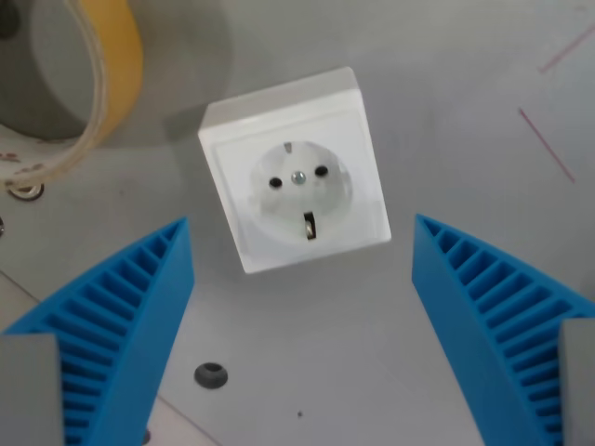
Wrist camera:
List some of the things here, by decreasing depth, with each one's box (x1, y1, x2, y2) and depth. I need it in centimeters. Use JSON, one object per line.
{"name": "white power socket", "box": [199, 68, 391, 273], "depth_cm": 22.2}
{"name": "yellow tape roll", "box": [0, 0, 143, 187], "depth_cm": 19.5}

